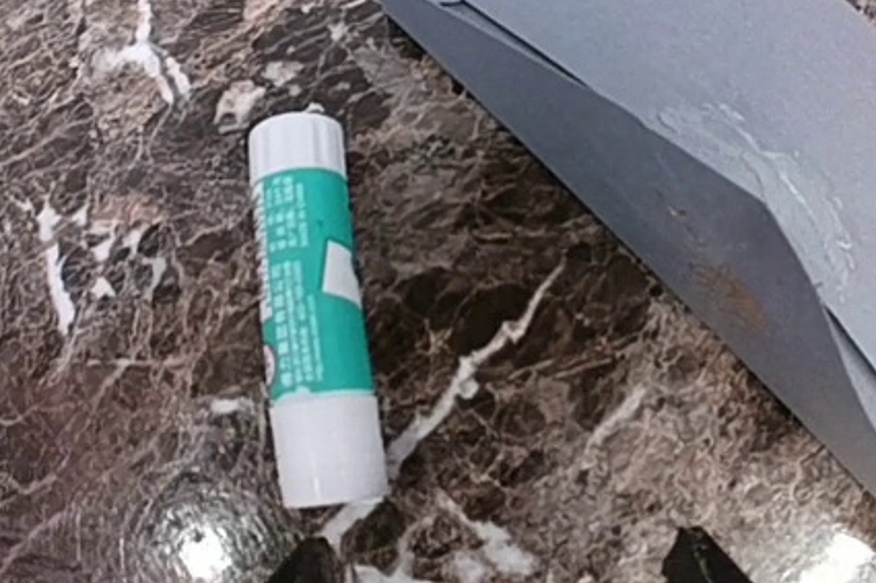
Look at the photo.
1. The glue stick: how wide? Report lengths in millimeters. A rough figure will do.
21
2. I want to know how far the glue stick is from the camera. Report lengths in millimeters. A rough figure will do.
141
